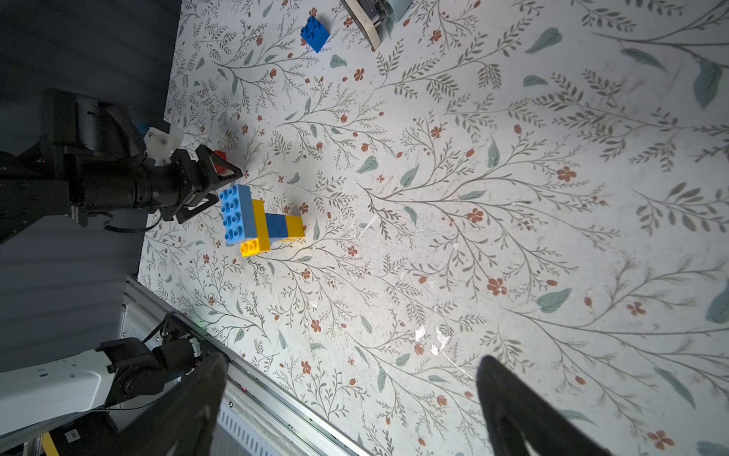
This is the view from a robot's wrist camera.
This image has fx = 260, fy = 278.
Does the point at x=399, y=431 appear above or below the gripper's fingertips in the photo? Below.
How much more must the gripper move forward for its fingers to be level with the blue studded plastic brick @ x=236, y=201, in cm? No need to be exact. 22 centimetres.
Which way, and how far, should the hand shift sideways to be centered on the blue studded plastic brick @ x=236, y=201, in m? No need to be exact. Left by 0.14 metres.
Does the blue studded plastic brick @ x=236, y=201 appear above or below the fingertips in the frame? Above.
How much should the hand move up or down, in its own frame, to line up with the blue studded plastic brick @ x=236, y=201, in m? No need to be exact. Down by 0.03 metres.
